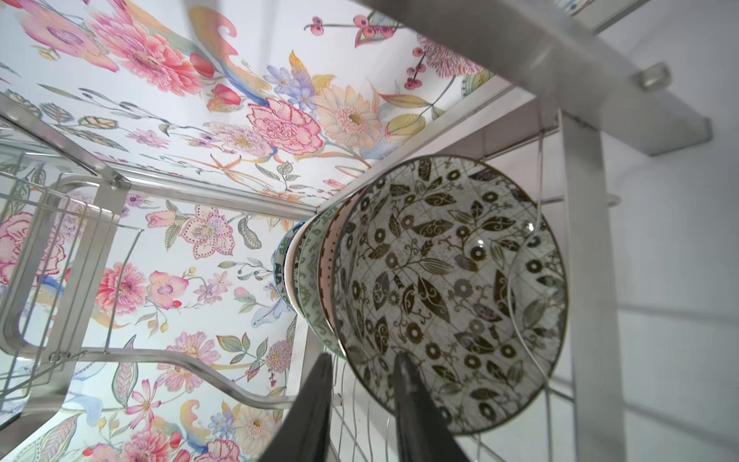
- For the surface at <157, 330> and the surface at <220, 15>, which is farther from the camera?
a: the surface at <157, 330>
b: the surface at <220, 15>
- a
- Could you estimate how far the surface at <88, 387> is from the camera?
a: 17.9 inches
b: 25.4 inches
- b
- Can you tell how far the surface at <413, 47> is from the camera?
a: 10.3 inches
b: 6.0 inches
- a
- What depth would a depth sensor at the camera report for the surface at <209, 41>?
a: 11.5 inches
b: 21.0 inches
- a
